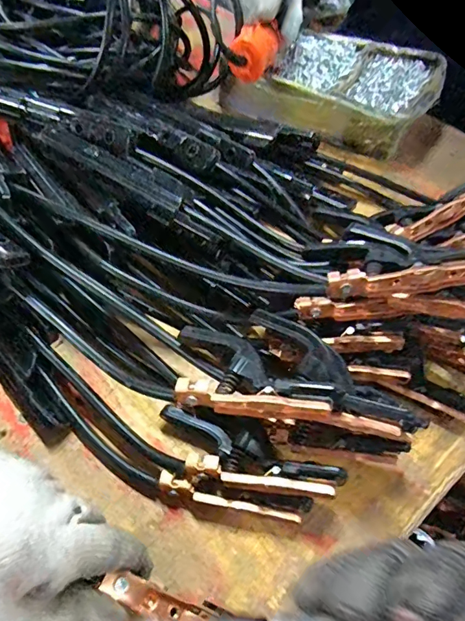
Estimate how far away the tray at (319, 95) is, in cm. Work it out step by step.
Edges: (227, 79), (405, 133)
Actual size ≈ 24.0 cm
Size in pixels = sqrt((405 - 227)^2 + (133 - 79)^2) = 186 px
Focal length ≈ 450 px
Distance from the camera = focal length * actual size / size in pixels = 450 * 24.0 / 186 = 58.1 cm
